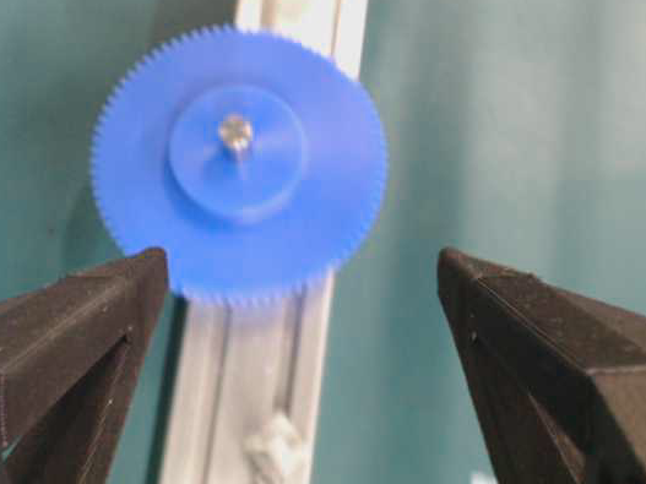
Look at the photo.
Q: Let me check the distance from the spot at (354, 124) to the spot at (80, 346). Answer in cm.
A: 20.5
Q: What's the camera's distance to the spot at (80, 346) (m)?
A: 0.121
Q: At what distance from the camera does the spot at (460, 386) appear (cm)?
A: 34.2
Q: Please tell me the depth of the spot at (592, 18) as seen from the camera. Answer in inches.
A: 15.8
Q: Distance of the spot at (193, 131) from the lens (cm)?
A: 29.5
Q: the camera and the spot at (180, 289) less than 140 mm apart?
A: No.
